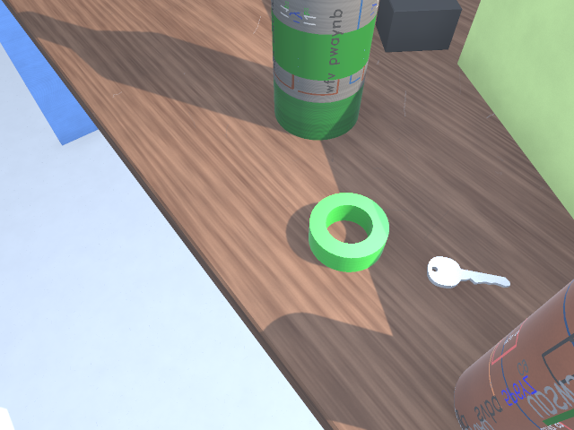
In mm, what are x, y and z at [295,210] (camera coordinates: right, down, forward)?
(6, -4, 319)

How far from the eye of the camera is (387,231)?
0.285m

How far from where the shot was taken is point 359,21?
0.283 m

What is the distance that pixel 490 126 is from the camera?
373mm

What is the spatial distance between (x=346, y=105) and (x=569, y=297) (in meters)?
0.233

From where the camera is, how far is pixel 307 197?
1.071 ft

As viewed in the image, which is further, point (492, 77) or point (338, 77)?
point (492, 77)

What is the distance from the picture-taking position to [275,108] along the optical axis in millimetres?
370

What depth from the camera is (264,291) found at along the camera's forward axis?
0.280 m

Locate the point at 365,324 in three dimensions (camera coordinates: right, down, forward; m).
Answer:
(0.049, 0.069, 0.267)

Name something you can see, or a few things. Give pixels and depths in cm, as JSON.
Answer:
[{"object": "key", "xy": [456, 274], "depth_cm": 28.4}]

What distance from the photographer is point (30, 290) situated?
114.9cm

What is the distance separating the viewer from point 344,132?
0.366m

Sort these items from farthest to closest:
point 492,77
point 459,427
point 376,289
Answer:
1. point 492,77
2. point 376,289
3. point 459,427

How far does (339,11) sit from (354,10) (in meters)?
0.011

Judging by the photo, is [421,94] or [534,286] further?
[421,94]

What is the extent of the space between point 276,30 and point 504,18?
0.194 metres

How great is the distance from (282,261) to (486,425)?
0.150 metres
